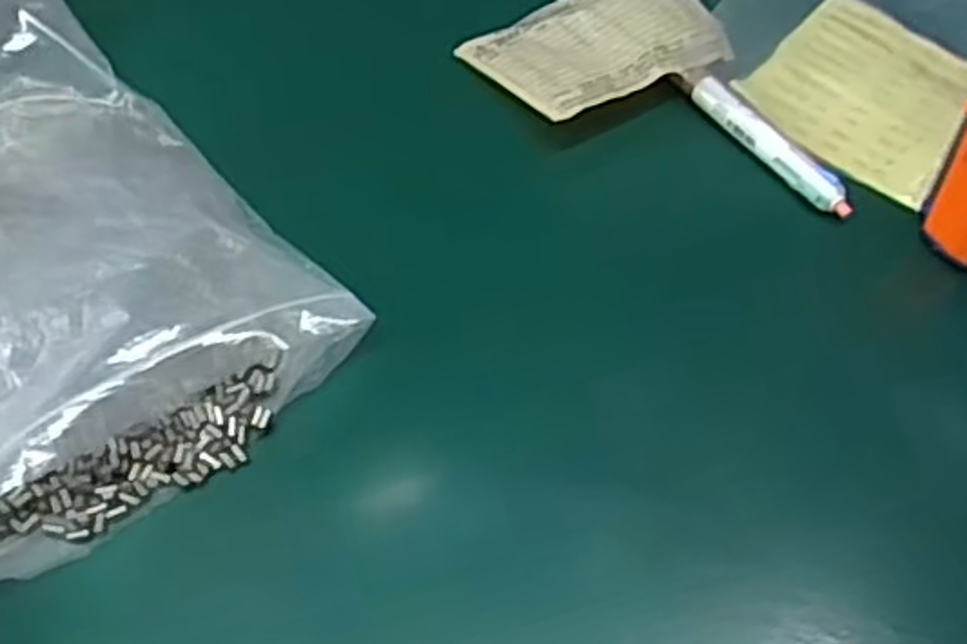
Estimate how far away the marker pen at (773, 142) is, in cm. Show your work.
Edge pixels: (683, 77), (849, 216)
Physical size across the line of sight ≈ 9.5 cm
Size in pixels = √((849 − 683)² + (216 − 77)²) = 217 px
Focal length ≈ 1010 px
Distance = focal length × physical size / size in pixels = 1010 × 9.5 / 217 = 44.2 cm
